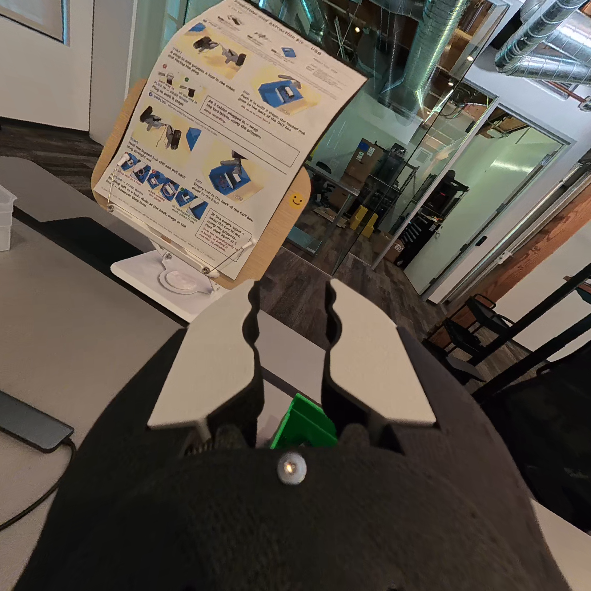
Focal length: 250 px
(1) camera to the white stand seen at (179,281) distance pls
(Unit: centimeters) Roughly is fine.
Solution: approximately 55 cm
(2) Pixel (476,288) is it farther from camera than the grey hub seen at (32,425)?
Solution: yes
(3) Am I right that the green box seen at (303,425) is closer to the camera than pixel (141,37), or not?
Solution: yes
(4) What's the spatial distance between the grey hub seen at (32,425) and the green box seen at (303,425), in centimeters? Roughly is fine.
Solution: approximately 31 cm
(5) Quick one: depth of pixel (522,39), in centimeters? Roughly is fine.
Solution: approximately 202 cm
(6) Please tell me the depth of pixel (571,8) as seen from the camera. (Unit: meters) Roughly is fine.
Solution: approximately 1.68 m
